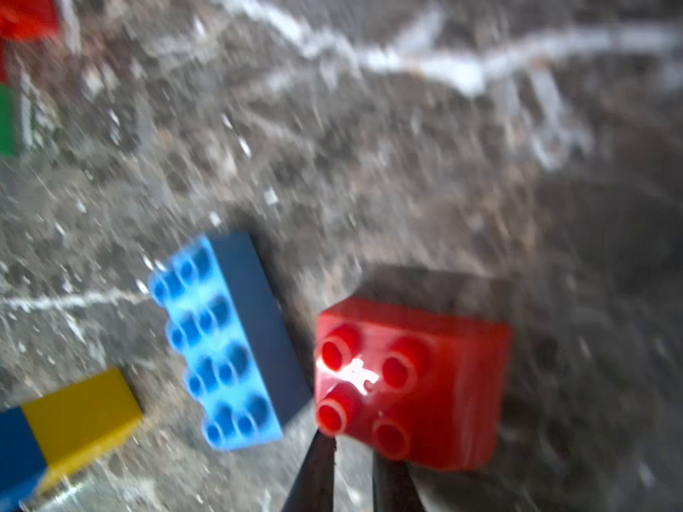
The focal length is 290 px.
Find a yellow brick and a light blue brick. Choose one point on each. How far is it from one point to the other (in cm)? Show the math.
Yellow brick: pixel (84, 418), depth ≈ 14.1 cm
Light blue brick: pixel (224, 329), depth ≈ 9.7 cm
Gap in the image plane ≈ 9.9 cm
Depth gap = 14.1 - 9.7 = 4.4 cm
Straight-line distance = √(gap in the image plane² + depth gap²) = √(9.9² + 4.4²) = 10.8 cm
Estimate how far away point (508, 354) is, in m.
0.078
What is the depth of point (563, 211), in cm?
6.9
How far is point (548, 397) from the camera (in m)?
0.075
